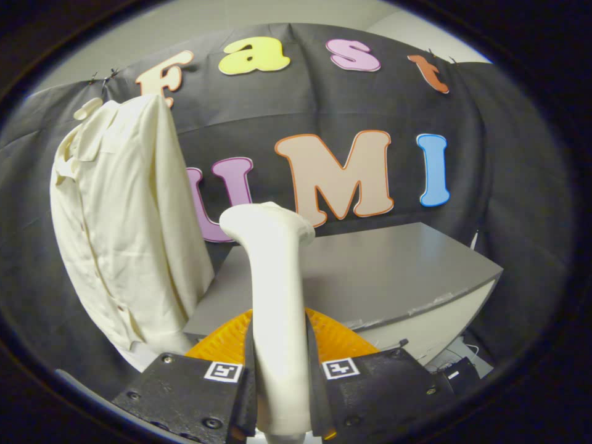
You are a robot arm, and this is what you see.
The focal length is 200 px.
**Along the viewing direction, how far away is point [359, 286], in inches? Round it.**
I'd say 11 inches.

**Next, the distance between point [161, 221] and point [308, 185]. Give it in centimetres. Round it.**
The distance is about 43 centimetres.

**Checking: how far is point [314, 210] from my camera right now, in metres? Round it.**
The depth is 0.61 metres.

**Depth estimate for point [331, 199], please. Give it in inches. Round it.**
Around 24 inches.

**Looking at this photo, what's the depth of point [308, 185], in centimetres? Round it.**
That's 59 centimetres.

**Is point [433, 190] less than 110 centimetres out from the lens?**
Yes.

